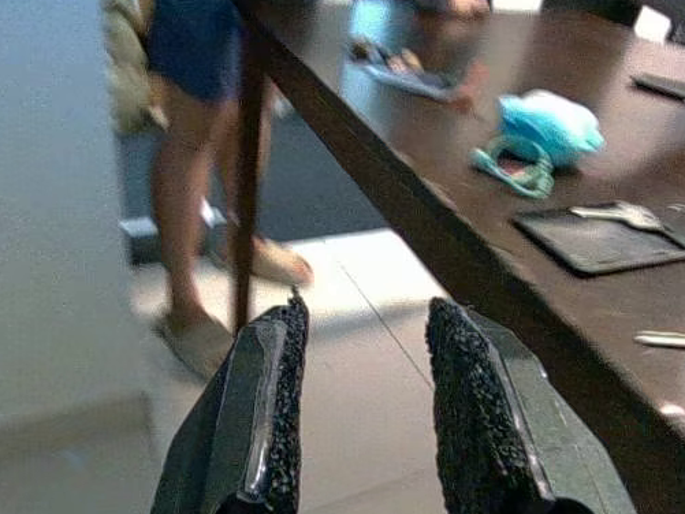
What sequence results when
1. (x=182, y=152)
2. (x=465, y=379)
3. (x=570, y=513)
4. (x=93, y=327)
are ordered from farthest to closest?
(x=182, y=152), (x=93, y=327), (x=465, y=379), (x=570, y=513)

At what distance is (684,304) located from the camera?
27.9 cm

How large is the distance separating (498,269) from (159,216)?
0.96 metres

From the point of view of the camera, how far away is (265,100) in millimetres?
927

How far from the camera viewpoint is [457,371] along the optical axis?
9.3 centimetres

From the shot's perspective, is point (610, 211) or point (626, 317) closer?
point (626, 317)

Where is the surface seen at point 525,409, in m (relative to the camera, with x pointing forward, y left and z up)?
(0.078, -0.025, -0.021)

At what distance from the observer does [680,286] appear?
0.965 ft

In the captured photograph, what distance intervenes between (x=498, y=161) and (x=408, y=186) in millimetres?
74

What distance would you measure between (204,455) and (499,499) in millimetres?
38

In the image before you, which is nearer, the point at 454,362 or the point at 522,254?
the point at 454,362

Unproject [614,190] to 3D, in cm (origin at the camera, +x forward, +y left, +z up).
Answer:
(38.9, -18.6, 4.6)

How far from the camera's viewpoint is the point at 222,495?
6.5cm

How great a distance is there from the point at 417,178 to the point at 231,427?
1.038 ft

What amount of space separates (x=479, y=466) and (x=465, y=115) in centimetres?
45.2

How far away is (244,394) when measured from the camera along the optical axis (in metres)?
0.08

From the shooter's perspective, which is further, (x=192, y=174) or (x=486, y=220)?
(x=192, y=174)

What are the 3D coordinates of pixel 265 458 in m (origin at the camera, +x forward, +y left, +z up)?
(0.070, 0.010, -0.026)

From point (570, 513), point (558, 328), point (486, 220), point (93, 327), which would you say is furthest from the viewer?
point (93, 327)

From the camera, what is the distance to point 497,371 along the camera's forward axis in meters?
0.08

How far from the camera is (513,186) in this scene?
0.38m

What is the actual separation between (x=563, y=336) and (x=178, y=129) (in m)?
0.92

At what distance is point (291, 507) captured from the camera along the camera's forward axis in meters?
0.07
